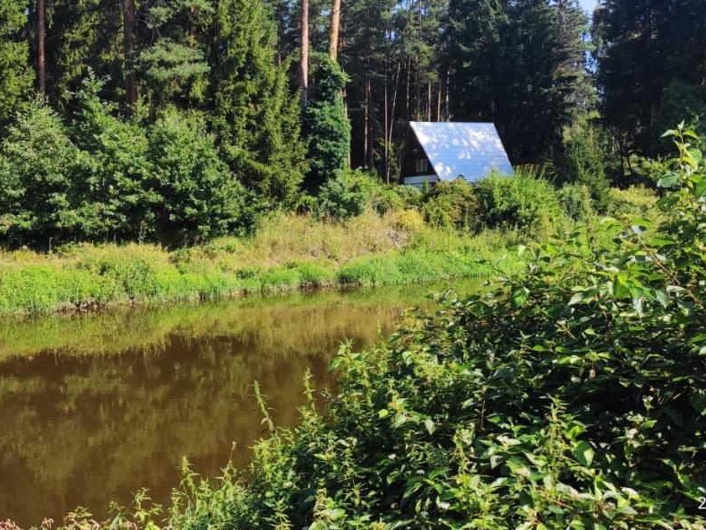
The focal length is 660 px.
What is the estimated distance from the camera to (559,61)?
4336cm

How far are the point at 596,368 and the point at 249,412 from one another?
7.33 metres

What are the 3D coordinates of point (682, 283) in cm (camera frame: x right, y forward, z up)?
(131, 277, -8)

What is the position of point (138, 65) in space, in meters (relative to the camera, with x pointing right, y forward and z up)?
(-8.47, 25.13, 7.84)

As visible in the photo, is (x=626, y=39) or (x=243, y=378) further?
(x=626, y=39)

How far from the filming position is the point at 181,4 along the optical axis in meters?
25.4

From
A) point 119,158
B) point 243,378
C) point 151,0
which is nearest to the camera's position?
point 243,378

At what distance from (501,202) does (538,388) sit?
85.9ft

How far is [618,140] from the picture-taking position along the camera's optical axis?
47.4 meters

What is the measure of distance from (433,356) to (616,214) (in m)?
1.13

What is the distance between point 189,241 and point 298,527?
20.6 metres

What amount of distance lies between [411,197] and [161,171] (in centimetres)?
1176

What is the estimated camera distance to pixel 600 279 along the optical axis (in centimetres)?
302

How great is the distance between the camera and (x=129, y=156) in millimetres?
22063

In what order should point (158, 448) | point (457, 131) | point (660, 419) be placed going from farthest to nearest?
point (457, 131) > point (158, 448) > point (660, 419)

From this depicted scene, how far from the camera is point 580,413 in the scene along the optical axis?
9.04 ft

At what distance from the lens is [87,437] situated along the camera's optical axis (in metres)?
8.49

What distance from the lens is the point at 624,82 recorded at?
140 ft

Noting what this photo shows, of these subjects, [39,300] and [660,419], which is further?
[39,300]

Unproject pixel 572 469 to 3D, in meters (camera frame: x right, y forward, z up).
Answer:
(0.79, 2.47, -0.74)

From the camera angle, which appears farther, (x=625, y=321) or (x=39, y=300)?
(x=39, y=300)

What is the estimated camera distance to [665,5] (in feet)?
136

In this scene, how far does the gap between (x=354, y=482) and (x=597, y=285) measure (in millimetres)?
1396
